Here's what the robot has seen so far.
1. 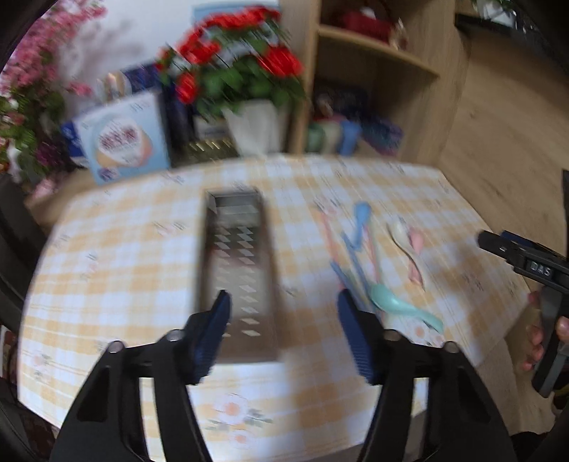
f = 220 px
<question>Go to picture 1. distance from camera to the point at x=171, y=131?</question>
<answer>58.0 cm.</answer>
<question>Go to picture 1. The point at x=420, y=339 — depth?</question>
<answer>24.4 cm.</answer>
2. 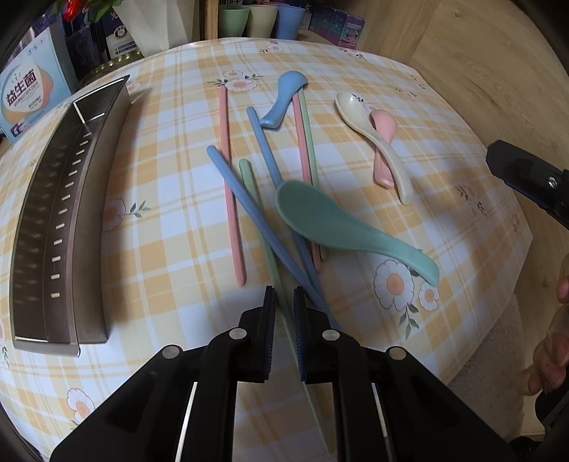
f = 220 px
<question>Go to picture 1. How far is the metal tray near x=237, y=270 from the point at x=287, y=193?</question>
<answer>21.0 cm.</answer>
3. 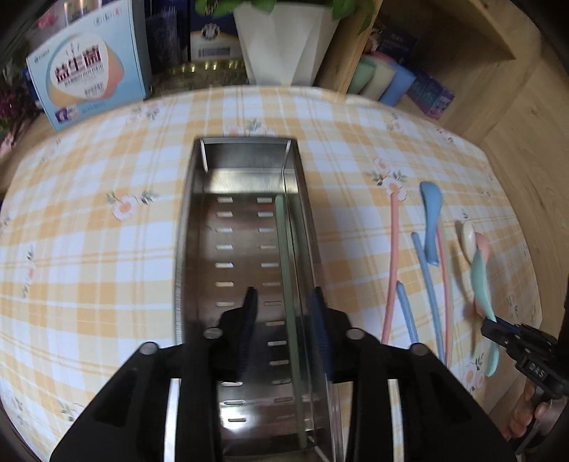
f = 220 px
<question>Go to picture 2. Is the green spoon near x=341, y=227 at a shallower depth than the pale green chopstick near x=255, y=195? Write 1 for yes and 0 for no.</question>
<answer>1</answer>
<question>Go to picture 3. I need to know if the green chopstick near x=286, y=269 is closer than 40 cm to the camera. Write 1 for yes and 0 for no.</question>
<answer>1</answer>
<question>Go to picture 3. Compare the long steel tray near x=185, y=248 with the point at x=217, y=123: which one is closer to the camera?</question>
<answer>The long steel tray near x=185, y=248.</answer>
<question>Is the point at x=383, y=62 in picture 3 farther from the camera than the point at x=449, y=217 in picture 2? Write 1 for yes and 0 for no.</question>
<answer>1</answer>
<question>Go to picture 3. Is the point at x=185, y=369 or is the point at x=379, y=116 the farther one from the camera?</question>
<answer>The point at x=379, y=116.</answer>
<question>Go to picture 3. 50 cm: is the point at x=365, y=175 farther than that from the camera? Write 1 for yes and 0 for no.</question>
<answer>0</answer>
